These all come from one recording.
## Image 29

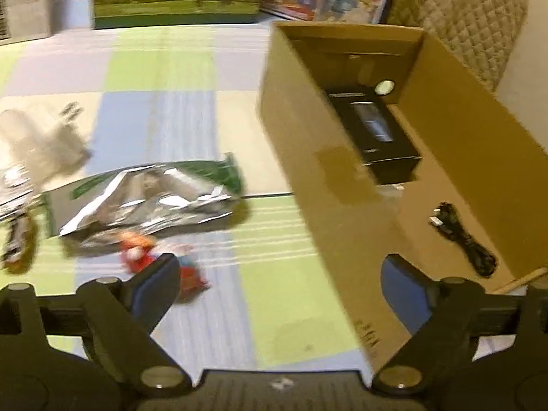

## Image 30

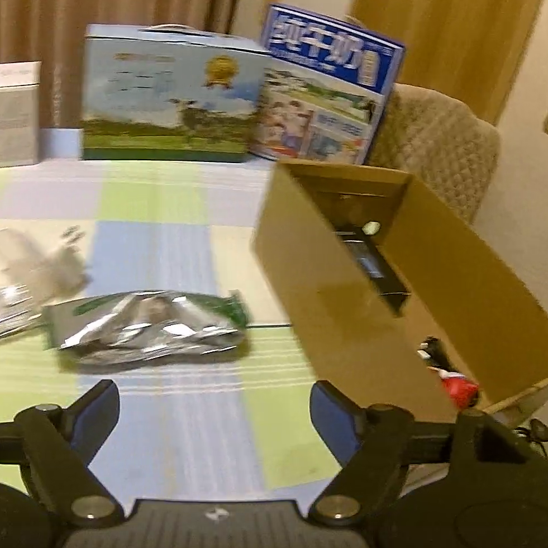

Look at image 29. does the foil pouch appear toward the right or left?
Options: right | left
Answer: left
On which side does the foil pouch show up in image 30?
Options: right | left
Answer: left
